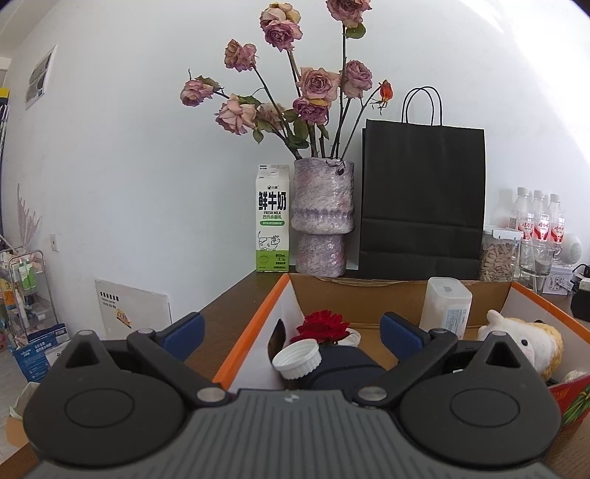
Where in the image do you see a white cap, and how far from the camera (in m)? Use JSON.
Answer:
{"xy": [297, 358], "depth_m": 0.208}

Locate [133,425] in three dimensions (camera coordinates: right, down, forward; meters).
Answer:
(-0.034, 0.038, 0.042)

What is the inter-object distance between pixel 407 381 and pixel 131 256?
0.975m

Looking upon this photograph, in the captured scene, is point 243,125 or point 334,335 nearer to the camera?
point 334,335

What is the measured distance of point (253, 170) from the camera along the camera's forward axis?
677 mm

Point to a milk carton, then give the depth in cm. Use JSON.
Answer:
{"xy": [271, 219], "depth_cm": 58.3}

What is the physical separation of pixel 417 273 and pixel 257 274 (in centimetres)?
33.2

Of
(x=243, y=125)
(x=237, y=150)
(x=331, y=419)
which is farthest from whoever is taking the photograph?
(x=237, y=150)

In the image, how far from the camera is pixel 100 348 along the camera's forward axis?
70mm

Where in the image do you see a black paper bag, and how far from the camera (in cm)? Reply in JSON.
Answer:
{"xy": [422, 199], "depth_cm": 49.0}

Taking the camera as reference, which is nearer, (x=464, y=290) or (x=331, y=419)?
(x=331, y=419)

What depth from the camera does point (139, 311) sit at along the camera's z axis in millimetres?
873

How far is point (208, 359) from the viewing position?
0.276 metres

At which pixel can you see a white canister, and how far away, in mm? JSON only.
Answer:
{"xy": [447, 303], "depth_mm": 238}

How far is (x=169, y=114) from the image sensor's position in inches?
27.85

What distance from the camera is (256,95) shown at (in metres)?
0.629

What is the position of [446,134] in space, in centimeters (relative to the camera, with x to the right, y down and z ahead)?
(30.7, -22.4, 45.6)

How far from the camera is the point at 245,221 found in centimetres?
70.7

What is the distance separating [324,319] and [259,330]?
0.083m

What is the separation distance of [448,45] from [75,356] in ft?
2.758

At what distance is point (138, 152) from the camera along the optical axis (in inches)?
29.92

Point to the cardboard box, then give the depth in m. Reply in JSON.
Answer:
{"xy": [254, 320], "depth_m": 0.217}
